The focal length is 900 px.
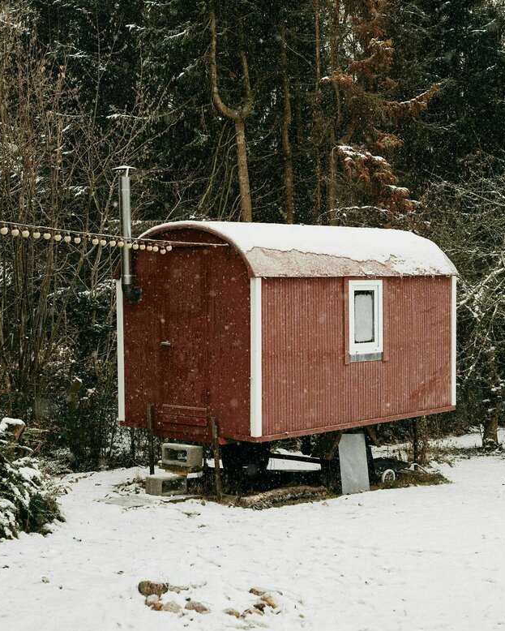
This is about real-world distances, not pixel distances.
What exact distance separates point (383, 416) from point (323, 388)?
148 cm

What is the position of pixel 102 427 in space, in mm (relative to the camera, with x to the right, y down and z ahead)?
(-2448, 1820, 14666)

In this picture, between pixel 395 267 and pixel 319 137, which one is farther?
pixel 319 137

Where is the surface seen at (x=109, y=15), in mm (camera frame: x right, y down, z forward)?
(-3896, -8201, 24469)

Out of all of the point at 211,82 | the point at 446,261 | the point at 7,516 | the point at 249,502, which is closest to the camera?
the point at 7,516

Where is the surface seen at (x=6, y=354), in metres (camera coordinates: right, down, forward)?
(-4.06, 0.65, 14.82)

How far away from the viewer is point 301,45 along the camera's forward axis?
23364 mm

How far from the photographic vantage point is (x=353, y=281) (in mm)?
12341

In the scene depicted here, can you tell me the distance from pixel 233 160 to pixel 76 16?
20.9 feet

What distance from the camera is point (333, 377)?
12.1 m

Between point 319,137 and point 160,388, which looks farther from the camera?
point 319,137

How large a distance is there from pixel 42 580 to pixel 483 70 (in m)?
20.4

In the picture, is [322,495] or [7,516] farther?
[322,495]

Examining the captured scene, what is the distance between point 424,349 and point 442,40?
13678 millimetres

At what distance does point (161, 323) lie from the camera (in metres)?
12.1

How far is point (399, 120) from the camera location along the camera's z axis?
2347cm

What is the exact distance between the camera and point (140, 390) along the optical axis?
40.6 ft

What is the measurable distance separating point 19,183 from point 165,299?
4.34 meters

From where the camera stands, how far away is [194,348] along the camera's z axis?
38.2 feet

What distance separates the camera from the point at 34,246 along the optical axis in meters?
15.2

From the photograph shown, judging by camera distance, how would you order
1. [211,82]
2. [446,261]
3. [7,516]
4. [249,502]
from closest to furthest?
[7,516]
[249,502]
[446,261]
[211,82]

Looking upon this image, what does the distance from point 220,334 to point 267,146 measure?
43.8 feet

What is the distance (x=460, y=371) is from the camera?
18869 mm
